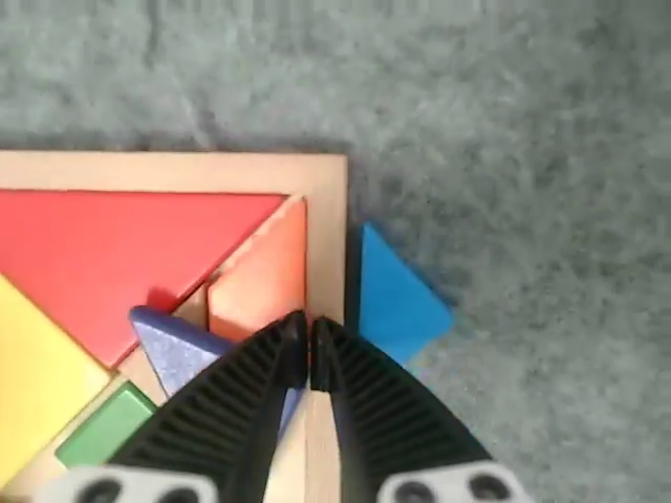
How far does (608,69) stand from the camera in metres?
0.112

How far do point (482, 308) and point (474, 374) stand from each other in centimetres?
1.9

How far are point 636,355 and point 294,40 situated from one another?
12.0 cm

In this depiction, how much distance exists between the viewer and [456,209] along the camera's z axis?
122 mm

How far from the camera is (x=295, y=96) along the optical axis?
0.120 metres

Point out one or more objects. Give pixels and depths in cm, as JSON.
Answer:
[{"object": "orange triangle", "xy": [267, 277], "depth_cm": 12.0}, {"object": "purple triangle", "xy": [173, 351], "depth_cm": 11.9}]

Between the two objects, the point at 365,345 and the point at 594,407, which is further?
the point at 594,407

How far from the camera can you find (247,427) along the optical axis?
0.087 m

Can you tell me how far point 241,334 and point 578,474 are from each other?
0.336ft

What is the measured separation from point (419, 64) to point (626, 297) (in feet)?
0.261

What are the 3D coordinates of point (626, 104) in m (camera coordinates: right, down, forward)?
(0.067, -0.035, 0.113)

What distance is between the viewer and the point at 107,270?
12.2 cm

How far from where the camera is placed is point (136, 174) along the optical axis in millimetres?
116

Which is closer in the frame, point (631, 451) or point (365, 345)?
point (365, 345)

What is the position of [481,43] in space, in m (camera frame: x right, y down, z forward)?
(0.033, -0.050, 0.113)

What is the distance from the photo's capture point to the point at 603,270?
12.2cm

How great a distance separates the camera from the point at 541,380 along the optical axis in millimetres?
129
